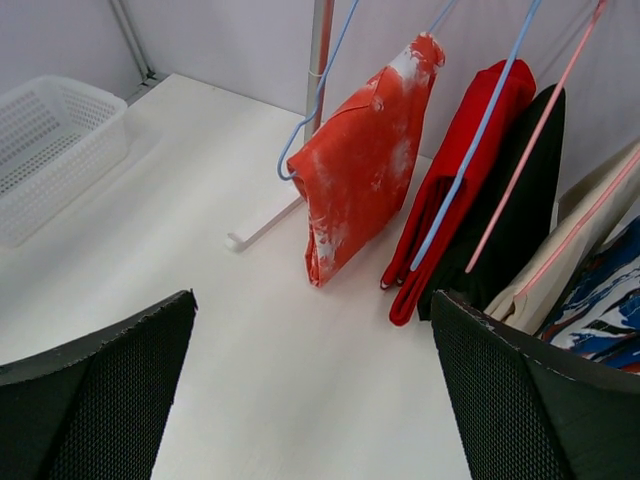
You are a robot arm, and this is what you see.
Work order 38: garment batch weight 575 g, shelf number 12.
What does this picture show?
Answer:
A gripper with two dark, ridged fingers is over a white surface with a white plastic basket on the left and several pieces of folded fabric, including red, black, beige and patterned ones, on the right beneath thin blue and pink rods.
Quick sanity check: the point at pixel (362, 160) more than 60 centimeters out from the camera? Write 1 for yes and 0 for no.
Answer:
0
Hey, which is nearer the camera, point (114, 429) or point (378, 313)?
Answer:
Point (114, 429).
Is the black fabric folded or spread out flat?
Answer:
The black fabric is folded.
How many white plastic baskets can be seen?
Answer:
There is one white plastic basket.
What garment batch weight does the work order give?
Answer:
The work order gives a garment batch weight of 575 g.
